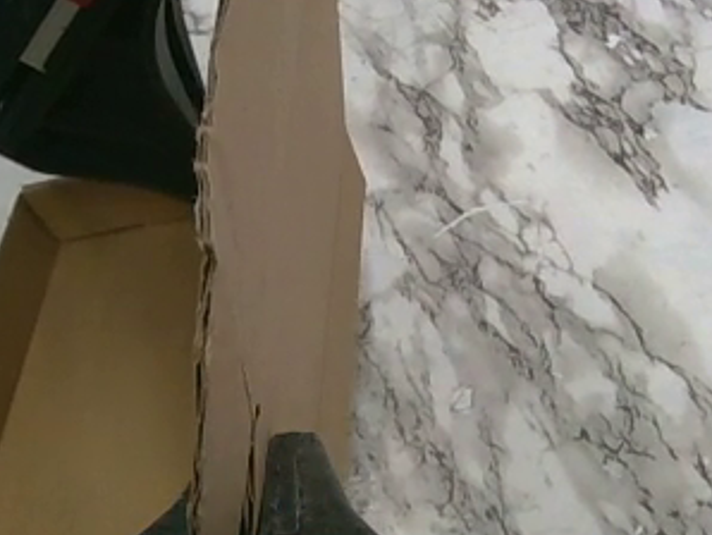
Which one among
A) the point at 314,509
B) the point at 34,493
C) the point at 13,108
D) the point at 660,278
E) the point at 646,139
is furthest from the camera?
the point at 646,139

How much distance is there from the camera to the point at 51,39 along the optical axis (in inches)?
10.02

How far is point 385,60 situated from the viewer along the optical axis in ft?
1.412

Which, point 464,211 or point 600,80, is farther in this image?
point 600,80

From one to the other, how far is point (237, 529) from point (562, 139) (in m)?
0.327

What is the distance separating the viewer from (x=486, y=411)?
0.332 meters

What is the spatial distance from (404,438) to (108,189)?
0.143 meters

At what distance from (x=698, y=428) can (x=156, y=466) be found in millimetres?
185

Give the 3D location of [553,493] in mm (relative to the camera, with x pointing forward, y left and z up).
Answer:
(314, -66, -76)

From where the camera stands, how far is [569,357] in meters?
0.343

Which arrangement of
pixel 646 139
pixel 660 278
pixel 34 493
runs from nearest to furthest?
pixel 34 493 → pixel 660 278 → pixel 646 139

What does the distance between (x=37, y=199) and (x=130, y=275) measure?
0.150 ft

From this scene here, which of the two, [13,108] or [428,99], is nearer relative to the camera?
[13,108]

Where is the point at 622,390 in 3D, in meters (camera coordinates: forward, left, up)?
(0.335, -0.094, -0.044)

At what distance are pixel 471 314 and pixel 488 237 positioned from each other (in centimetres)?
3.6

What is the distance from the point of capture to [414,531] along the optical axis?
30.7 cm

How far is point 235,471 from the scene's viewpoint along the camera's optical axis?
0.114 m

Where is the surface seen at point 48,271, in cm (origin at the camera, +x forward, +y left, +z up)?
(36.2, 12.0, -0.1)

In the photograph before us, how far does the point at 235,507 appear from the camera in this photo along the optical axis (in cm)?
10.4

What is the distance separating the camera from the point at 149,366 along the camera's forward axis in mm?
331

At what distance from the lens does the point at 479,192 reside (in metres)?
0.387

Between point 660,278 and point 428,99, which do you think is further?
point 428,99

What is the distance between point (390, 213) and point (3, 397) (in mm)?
165
